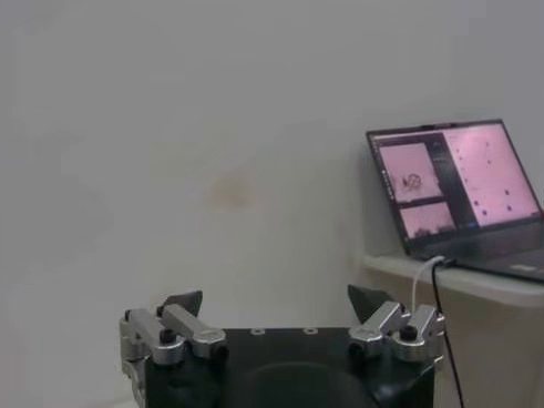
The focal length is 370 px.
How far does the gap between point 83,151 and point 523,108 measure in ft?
3.23

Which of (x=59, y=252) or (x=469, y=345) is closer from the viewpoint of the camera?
(x=59, y=252)

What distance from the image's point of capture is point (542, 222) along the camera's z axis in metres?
0.77

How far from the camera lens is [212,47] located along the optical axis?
26.03 inches

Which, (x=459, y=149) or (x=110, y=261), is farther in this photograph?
(x=459, y=149)

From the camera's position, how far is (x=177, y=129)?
2.089 feet

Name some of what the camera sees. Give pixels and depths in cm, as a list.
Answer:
- laptop (466,193): 75.3 cm

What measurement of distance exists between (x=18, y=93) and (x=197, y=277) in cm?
41.4

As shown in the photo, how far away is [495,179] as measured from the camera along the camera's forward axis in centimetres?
78.6

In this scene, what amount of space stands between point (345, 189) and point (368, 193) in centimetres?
5.5

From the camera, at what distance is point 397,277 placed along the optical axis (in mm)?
757

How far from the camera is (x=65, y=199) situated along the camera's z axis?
22.70 inches

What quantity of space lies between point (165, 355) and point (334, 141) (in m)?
0.65

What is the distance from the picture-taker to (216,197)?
65.6 centimetres

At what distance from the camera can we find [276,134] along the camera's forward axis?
697 mm

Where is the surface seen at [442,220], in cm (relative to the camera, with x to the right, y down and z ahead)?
(32.9, 3.1, 71.5)

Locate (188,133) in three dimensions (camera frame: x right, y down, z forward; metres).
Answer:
(-0.147, -0.124, 0.643)

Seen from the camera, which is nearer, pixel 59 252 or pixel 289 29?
pixel 59 252
